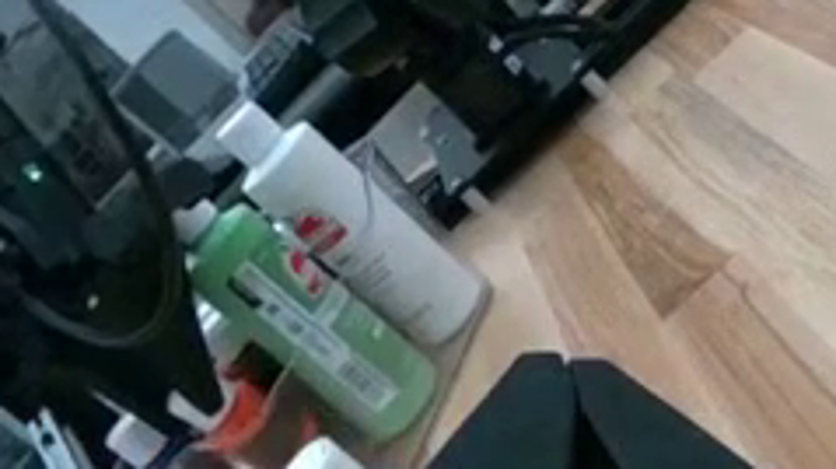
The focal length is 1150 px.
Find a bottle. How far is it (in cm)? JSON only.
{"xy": [316, 197], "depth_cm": 59.9}
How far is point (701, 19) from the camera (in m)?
0.696
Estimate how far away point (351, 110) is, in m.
1.019
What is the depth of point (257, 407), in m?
0.579
